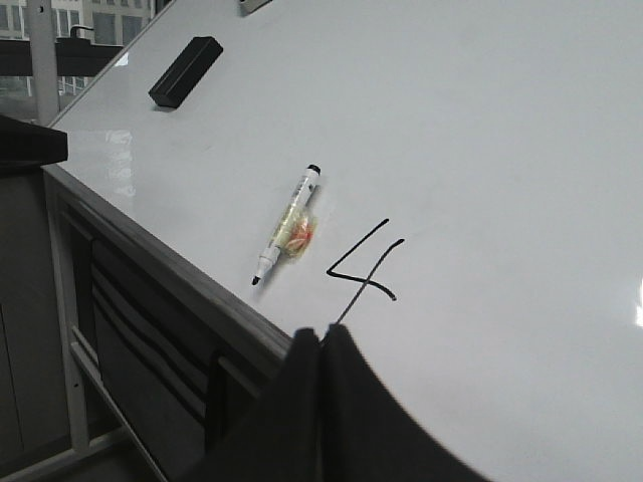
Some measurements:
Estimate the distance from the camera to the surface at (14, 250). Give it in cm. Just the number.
99.8
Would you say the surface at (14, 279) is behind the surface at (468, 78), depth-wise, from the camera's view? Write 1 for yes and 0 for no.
1
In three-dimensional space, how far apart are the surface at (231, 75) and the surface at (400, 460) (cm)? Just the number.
67.9
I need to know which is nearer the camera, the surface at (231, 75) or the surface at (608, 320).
surface at (608, 320)
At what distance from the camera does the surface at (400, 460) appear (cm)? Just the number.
6.5
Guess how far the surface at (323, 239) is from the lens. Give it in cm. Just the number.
44.5
